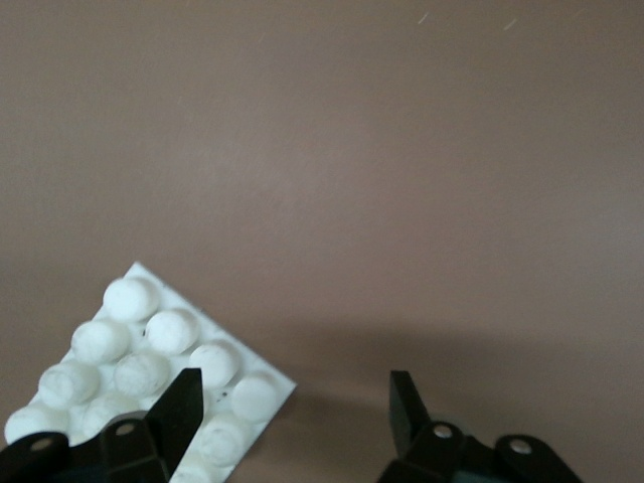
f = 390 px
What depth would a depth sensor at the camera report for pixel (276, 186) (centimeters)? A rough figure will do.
25 centimetres.
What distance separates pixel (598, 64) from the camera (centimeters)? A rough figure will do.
24 centimetres.
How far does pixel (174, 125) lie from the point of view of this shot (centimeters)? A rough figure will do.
25 centimetres.
